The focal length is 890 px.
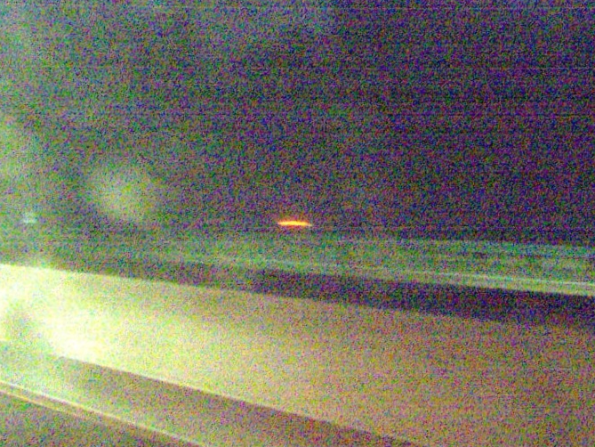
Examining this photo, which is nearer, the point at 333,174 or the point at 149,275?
the point at 149,275

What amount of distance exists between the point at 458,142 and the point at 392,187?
5.93 m

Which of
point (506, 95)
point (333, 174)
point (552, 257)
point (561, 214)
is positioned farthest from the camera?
point (333, 174)

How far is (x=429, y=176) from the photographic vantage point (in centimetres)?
4205

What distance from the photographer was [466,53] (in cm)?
3563

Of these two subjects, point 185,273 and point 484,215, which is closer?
point 185,273

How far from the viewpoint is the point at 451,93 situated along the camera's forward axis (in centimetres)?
3611

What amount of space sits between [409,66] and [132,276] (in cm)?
3006

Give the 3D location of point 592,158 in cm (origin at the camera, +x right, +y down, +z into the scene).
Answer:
(1444, -309, 4163)

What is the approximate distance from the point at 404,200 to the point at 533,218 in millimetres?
9791

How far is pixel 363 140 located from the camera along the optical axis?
159ft

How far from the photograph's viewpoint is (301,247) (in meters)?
38.2

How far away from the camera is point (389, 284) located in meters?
6.46

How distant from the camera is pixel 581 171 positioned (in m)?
41.4

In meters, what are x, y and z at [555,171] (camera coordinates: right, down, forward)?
(12.76, -2.46, 42.38)

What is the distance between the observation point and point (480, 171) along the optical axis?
122 feet

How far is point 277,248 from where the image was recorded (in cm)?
3956

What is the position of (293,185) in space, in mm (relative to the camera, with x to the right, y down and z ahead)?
(-36, -1811, 43702)

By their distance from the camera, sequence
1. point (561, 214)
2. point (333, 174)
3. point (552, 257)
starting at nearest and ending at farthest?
point (552, 257)
point (561, 214)
point (333, 174)

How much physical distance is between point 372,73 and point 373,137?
3459 mm

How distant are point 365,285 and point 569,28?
34249mm

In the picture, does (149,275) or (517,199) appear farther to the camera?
(517,199)

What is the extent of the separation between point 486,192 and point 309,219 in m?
9.53
